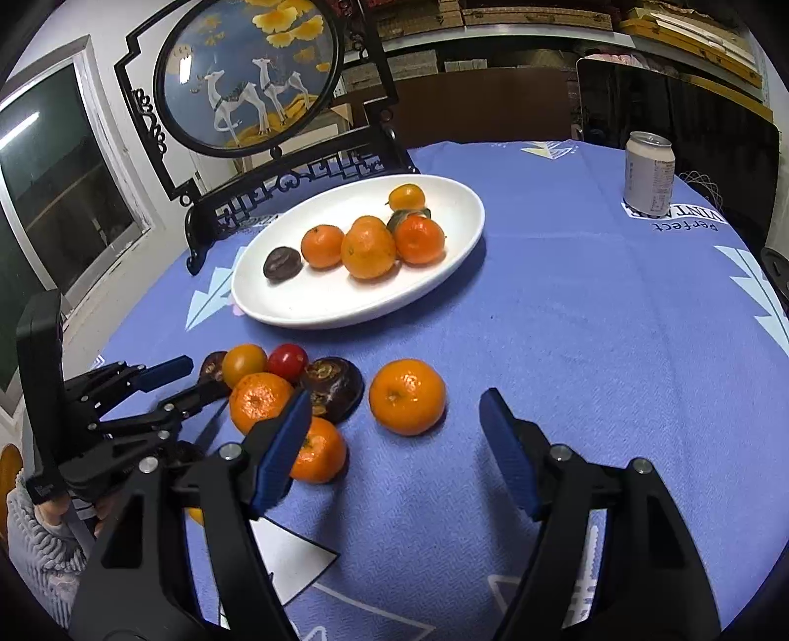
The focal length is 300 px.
Prompt: If the black-framed deer screen and the lone tangerine at column 408, row 396 were slid sideways until both sat on one line of sight from the camera, which would be hidden behind the other, the black-framed deer screen or the lone tangerine at column 408, row 396?
Response: the black-framed deer screen

Prompt: If the photo is trimmed a little at a time from the top, which of the black-framed deer screen or the red tomato at column 288, row 359 gets cut off first?
Response: the black-framed deer screen

Prompt: To have a horizontal scan of the image reach the lone tangerine at column 408, row 396 before the black-framed deer screen, should it begin at the right or left edge?
Response: right

Prompt: Suppose the black-framed deer screen was accidentally set down in the lone tangerine at column 408, row 396's spot. To return it, should it go left or right in this view?
Response: left

